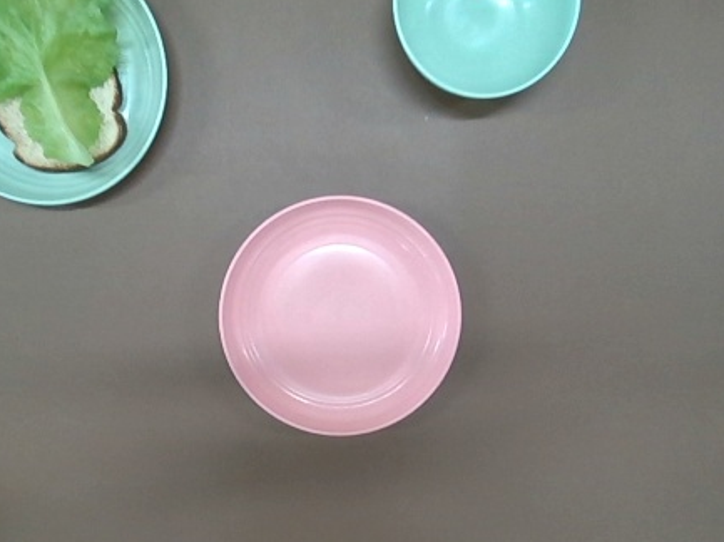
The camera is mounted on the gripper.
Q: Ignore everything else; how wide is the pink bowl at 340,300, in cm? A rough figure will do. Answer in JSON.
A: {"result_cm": 20}
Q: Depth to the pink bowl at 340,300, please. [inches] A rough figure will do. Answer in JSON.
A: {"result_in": 22}
